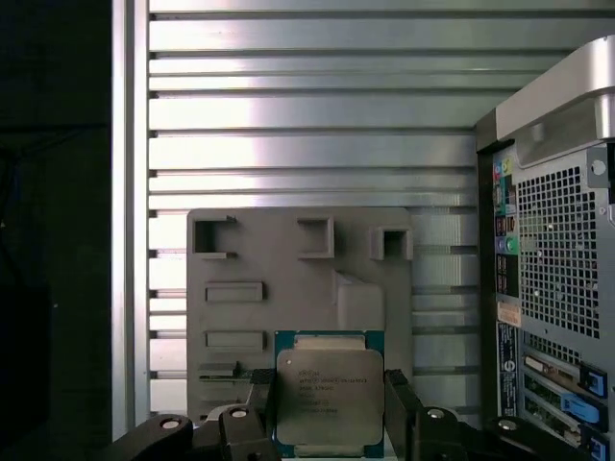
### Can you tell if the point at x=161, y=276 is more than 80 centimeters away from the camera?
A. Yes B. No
B.

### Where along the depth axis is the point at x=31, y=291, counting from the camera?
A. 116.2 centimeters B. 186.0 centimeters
A.

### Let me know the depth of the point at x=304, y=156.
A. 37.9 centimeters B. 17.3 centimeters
A.

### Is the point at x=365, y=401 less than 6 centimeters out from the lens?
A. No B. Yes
A.

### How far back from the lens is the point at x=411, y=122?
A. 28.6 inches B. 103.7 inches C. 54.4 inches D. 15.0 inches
D.

